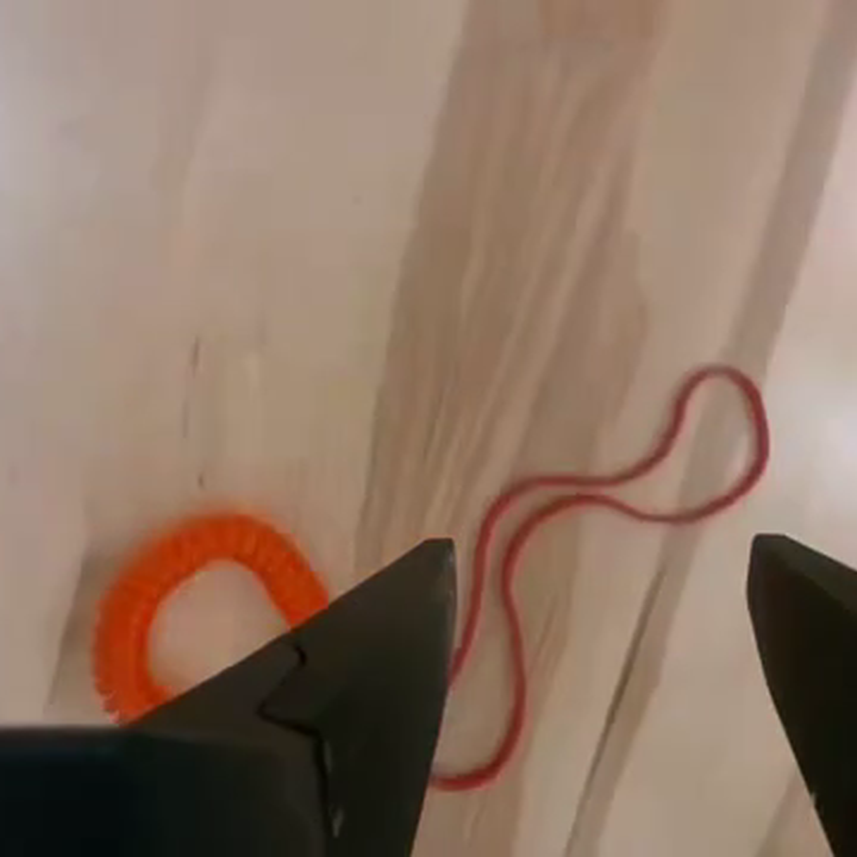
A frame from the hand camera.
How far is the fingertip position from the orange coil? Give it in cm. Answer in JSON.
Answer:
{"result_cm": 9.4}
